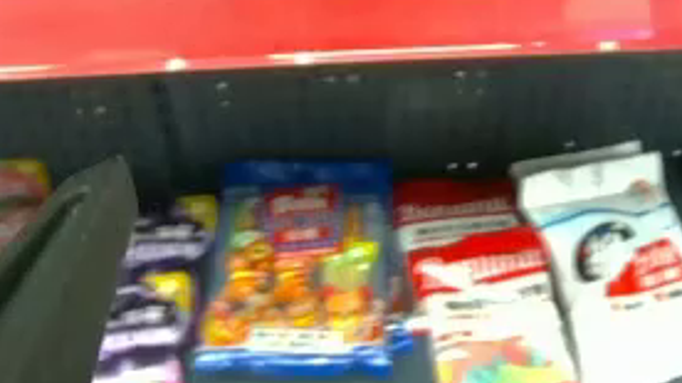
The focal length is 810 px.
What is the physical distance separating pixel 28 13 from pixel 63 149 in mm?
465

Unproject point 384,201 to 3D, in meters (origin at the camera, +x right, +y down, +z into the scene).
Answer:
(0.042, 0.011, 0.773)

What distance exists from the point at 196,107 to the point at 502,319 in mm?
340

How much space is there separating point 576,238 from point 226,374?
1.051 feet

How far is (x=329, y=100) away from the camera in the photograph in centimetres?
76.7

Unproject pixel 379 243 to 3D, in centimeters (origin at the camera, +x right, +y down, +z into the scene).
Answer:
(3.5, 4.8, 73.3)

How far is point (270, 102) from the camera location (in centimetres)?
76.7

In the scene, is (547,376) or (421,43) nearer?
(421,43)

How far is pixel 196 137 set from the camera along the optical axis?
2.597 ft

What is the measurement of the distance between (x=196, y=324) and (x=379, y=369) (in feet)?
0.534

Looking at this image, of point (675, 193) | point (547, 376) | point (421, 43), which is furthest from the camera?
point (675, 193)

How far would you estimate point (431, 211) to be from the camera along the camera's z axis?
0.781 meters

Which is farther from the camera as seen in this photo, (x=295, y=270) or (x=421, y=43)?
(x=295, y=270)

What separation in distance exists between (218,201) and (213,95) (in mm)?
119

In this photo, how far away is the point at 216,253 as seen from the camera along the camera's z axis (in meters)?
0.722

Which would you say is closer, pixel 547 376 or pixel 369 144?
pixel 547 376

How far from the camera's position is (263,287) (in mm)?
692

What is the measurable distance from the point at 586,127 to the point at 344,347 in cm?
34.1

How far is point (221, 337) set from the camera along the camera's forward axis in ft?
2.169

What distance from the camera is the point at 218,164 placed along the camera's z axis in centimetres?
81.4

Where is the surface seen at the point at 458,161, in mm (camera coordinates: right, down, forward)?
(120, -29, 823)

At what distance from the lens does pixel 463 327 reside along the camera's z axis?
0.666 meters

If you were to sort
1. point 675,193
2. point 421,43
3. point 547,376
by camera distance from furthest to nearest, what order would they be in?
point 675,193 → point 547,376 → point 421,43
